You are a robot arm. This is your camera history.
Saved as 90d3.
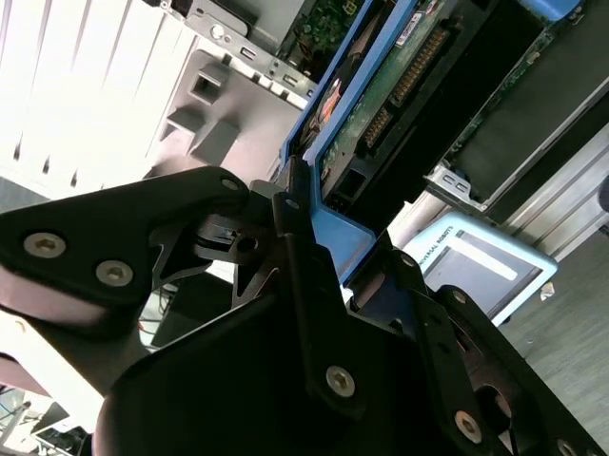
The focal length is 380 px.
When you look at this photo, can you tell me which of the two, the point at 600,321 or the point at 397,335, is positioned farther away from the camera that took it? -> Probably the point at 600,321.
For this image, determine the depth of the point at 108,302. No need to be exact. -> Its depth is about 6 cm.
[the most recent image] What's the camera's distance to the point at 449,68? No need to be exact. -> Around 11 cm.
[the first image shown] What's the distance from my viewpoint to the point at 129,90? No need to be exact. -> Roughly 47 cm from the viewpoint.
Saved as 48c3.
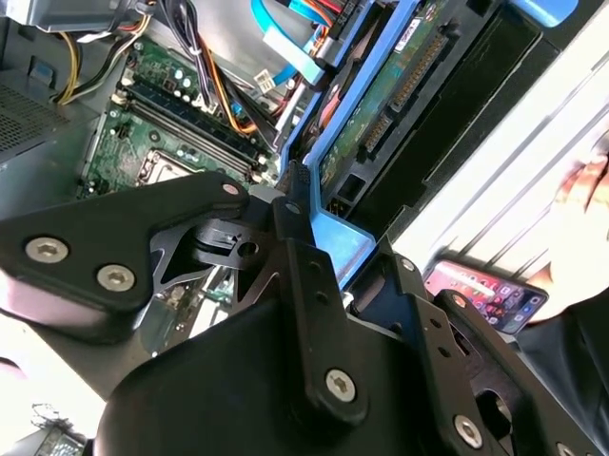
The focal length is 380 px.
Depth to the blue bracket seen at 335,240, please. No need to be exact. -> Around 13 cm.
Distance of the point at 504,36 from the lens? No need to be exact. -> Somewhere near 10 cm.
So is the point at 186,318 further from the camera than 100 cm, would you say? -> no
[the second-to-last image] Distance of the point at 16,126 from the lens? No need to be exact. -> Around 50 cm.
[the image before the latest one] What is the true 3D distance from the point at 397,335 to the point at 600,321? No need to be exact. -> roughly 221 cm
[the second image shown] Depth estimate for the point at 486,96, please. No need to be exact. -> It's roughly 11 cm from the lens.
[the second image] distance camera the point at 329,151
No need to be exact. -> I'd say 15 cm.
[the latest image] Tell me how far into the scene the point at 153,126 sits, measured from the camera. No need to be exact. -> 38 cm.
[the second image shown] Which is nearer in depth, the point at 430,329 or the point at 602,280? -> The point at 430,329, it seems.
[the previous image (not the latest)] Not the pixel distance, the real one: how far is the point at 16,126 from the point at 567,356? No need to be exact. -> I'd say 236 cm.
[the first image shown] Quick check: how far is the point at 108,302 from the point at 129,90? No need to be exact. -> ~48 cm
